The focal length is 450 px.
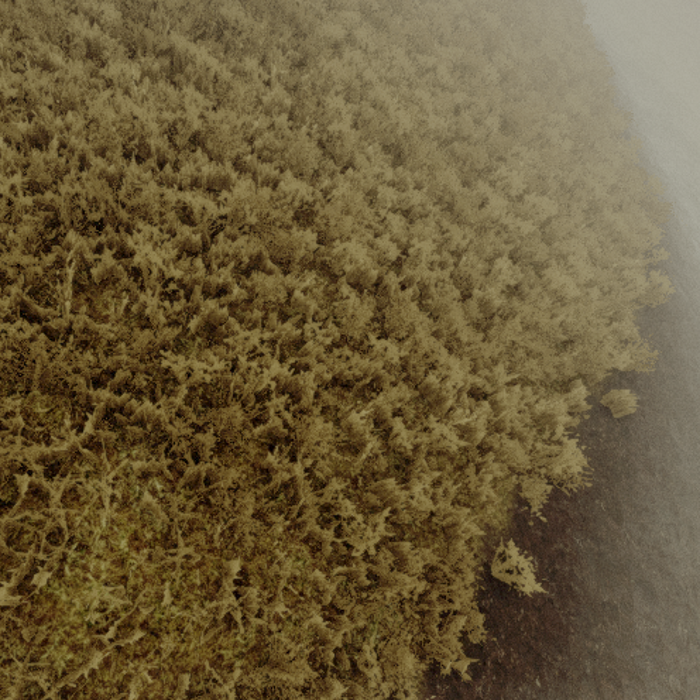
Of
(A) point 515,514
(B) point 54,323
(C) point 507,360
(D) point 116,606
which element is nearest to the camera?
(D) point 116,606

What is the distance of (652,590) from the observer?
21.1 ft

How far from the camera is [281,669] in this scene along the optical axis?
358 cm

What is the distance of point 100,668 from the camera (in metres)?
3.25

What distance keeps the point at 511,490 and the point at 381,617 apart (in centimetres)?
255

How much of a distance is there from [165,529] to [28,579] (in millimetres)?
1038

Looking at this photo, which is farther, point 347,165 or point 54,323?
point 347,165

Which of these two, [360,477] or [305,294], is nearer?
[360,477]

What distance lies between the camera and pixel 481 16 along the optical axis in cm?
1370

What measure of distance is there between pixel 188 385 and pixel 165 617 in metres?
2.09

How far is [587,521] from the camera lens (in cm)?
646

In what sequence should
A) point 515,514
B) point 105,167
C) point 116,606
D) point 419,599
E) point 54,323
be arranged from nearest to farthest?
point 116,606 → point 54,323 → point 419,599 → point 105,167 → point 515,514

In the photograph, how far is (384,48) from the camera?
9838 mm

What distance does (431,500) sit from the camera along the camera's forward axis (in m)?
5.02

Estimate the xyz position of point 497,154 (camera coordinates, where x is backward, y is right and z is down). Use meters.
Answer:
(-9.93, 3.10, -4.15)

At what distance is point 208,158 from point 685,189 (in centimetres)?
1757

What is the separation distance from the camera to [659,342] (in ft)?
33.0

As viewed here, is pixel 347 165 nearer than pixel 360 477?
No

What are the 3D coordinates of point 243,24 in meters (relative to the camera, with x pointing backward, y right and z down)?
(-8.30, -1.99, -5.97)

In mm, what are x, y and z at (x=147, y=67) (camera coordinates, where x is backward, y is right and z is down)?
(-6037, -2766, -3834)

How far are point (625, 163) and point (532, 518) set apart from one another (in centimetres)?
1258

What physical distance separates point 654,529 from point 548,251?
517 cm

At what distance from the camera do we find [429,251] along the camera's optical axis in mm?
6952
